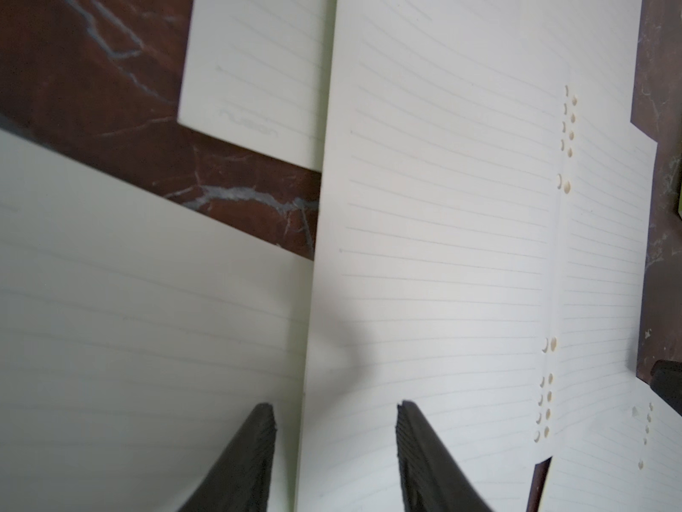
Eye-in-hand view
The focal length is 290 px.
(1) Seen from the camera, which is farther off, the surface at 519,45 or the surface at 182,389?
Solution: The surface at 519,45 is the more distant one.
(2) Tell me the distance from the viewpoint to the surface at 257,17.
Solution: I'd estimate 3.5 inches.
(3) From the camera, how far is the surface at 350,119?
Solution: About 4.2 inches.
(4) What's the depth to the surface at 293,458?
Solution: It's about 3.9 inches away.
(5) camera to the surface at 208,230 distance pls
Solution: Depth: 3.4 inches.
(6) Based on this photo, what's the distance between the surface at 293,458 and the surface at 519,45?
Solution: About 8.2 inches.
